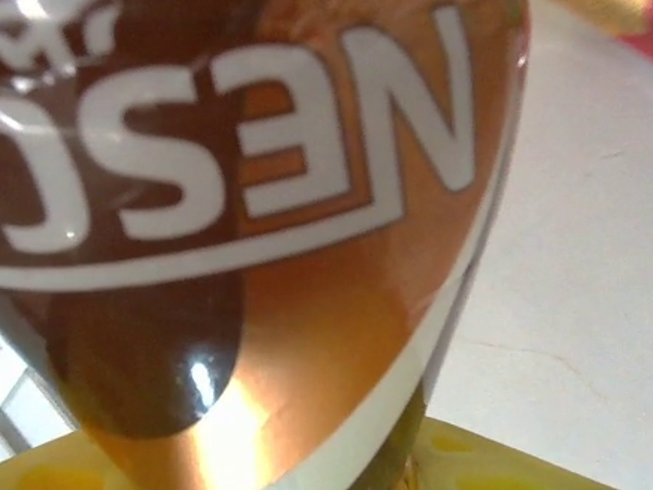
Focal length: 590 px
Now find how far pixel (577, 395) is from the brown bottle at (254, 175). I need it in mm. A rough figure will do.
roughly 195 mm
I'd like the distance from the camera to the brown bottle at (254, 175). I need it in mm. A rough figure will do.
roughly 45 mm
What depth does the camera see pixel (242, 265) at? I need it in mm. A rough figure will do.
roughly 48 mm
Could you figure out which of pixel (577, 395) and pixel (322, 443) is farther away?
pixel (577, 395)
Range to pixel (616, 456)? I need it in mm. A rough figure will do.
roughly 208 mm
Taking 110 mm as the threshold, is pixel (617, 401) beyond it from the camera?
yep
